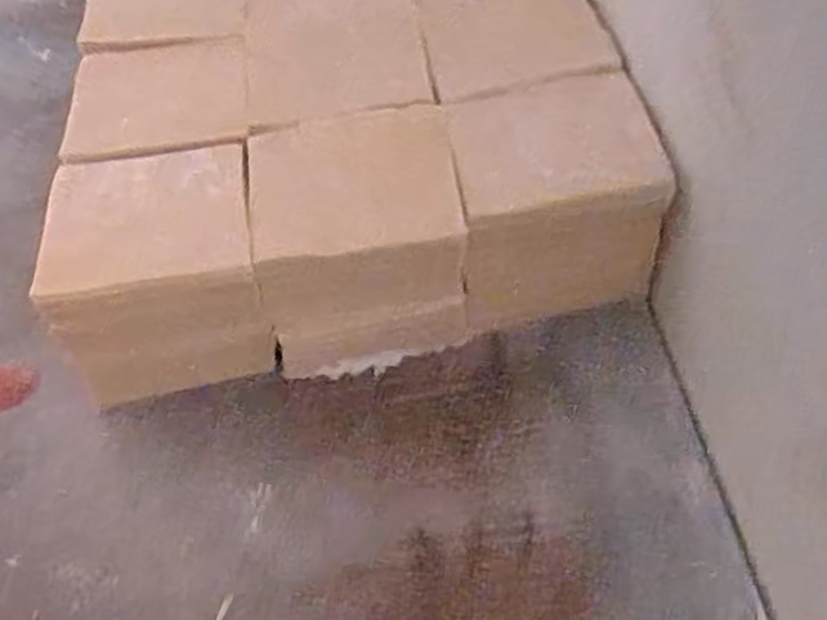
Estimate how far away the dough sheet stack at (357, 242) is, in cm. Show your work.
Edge pixels: (343, 116), (343, 371)
Actual span ≈ 10.7 cm
Span in the image = 371 − 116 = 255 px
Focal length ≈ 820 px
Depth = focal length × actual span / span in the image = 820 × 10.7 / 255 = 34.4 cm
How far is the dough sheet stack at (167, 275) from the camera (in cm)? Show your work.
Edge pixels: (125, 158), (166, 394)
Actual span ≈ 10.1 cm
Span in the image = √((166 − 125)² + (394 − 158)²) = 240 px
Depth = focal length × actual span / span in the image = 820 × 10.1 / 240 = 34.5 cm
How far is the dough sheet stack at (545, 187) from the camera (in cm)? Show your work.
Edge pixels: (466, 221), (674, 176)
Actual span ≈ 9.1 cm
Span in the image = √((674 − 466)² + (221 − 176)²) = 213 px
Depth = focal length × actual span / span in the image = 820 × 9.1 / 213 = 35.0 cm
